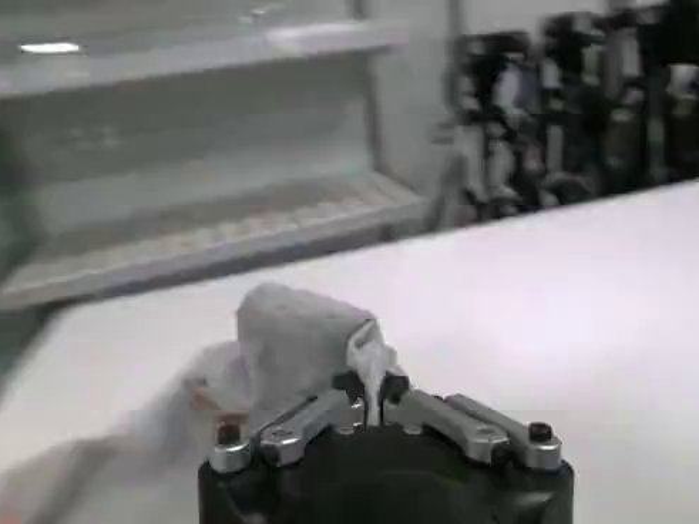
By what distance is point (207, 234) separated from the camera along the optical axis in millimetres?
1032

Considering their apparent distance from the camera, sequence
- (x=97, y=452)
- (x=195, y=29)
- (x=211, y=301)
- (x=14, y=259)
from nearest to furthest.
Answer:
(x=97, y=452)
(x=211, y=301)
(x=14, y=259)
(x=195, y=29)

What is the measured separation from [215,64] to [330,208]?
0.39m

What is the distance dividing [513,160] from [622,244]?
2.005ft

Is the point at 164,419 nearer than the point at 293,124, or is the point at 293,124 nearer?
the point at 164,419

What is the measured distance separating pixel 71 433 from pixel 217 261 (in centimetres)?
60.7

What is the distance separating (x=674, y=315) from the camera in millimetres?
437

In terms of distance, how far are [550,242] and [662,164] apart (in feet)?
3.24

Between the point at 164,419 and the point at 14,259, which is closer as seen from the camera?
the point at 164,419

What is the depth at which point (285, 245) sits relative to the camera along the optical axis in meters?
1.01

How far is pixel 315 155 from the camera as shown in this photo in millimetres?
1342

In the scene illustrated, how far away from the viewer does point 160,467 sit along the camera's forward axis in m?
0.33

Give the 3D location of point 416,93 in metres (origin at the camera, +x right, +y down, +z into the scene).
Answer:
(0.161, -0.408, 1.141)

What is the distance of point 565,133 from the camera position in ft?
4.25

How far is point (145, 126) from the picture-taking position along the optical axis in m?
1.18

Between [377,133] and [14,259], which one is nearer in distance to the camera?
[14,259]

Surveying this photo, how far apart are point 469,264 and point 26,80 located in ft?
2.58

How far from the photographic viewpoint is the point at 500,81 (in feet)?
3.81

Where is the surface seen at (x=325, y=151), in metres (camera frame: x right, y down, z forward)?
(-0.070, -0.315, 1.347)

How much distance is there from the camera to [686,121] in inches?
56.27

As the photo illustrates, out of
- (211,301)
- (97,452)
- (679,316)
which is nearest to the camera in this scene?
(97,452)

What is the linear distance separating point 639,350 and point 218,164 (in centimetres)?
111.1

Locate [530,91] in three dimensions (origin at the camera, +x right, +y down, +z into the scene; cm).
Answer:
(40.7, -38.4, 106.7)
